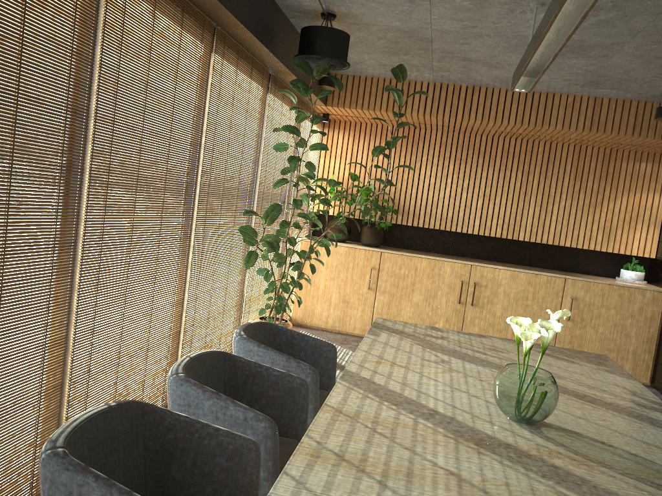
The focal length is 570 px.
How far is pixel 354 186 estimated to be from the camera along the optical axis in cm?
841

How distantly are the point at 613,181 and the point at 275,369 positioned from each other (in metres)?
6.54

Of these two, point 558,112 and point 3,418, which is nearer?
point 3,418

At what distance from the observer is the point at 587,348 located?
7564 millimetres

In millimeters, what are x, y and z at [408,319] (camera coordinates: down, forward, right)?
(994, 7975, 1084)

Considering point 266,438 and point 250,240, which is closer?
point 266,438

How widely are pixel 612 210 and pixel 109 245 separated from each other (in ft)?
22.8

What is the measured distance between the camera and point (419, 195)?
8.45 metres

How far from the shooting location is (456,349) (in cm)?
400

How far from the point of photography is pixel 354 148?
338 inches

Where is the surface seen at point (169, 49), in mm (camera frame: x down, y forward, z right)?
(-1312, 3785, -1065)

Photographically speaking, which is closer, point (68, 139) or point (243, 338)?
point (68, 139)

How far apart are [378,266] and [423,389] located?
5056 mm

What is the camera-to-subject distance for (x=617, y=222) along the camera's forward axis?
26.1 ft

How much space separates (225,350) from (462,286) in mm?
3493

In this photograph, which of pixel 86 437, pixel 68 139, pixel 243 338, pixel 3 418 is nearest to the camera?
pixel 86 437

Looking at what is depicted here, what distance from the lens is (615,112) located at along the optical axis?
689 cm

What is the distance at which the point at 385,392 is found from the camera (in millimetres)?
2845

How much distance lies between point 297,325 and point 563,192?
4224mm

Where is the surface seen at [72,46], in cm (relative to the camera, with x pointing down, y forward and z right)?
(-100, 284, -128)

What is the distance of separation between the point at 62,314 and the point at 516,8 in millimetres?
3862

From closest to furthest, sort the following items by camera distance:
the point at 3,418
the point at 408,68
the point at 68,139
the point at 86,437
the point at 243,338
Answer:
the point at 86,437
the point at 3,418
the point at 68,139
the point at 243,338
the point at 408,68

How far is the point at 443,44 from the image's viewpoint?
560 centimetres
